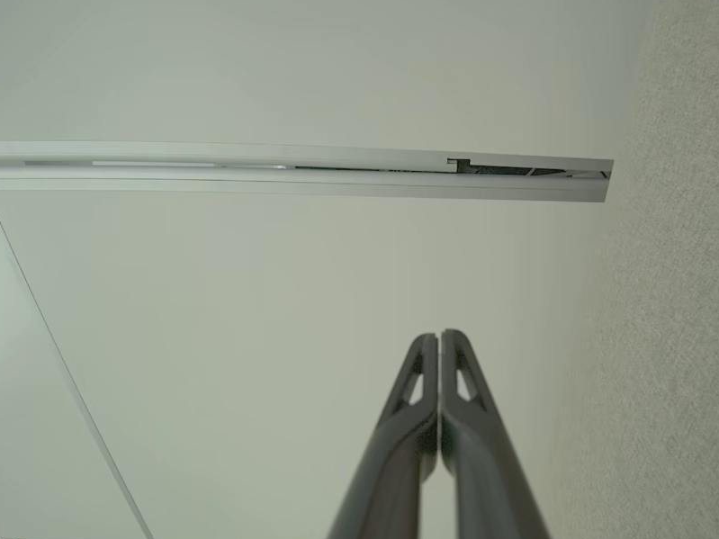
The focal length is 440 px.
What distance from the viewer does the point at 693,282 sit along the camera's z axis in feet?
0.65

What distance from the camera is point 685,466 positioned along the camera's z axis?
0.19m

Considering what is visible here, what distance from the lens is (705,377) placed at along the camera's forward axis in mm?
180

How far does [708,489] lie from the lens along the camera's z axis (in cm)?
16.9
